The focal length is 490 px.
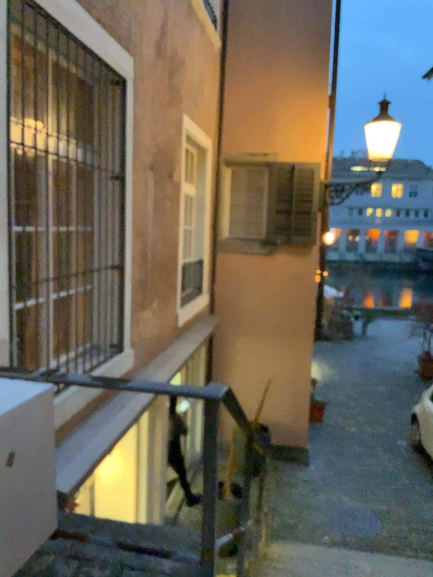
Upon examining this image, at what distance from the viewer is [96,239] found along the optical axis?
3.41m

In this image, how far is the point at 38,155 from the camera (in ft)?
8.32

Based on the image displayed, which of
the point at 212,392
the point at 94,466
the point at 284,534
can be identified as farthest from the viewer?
the point at 284,534

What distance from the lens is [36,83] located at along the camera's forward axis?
8.21ft

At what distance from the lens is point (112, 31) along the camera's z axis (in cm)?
339

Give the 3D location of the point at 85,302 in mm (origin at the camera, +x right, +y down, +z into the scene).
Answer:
(-872, 133, 3271)

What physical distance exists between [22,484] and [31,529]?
0.47 feet

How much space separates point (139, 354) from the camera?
4469 mm

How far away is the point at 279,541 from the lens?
4.15m

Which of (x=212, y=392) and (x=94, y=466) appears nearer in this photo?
(x=212, y=392)

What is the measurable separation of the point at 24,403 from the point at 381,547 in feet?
12.8

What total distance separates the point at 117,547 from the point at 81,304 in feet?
5.34

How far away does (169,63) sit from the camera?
4.70 meters

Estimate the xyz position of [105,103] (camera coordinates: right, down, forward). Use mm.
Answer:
(-776, -1265, 3451)

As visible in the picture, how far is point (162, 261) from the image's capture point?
16.3 ft

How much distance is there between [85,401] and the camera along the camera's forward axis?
336 centimetres

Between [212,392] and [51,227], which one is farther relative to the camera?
[51,227]

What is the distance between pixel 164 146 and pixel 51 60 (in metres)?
2.22

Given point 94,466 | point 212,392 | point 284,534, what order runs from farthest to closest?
point 284,534
point 94,466
point 212,392

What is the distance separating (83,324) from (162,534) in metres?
1.61

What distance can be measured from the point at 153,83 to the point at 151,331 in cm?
229

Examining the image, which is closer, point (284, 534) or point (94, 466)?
point (94, 466)

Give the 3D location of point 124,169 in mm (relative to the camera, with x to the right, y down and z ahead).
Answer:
(-716, -885, 3812)
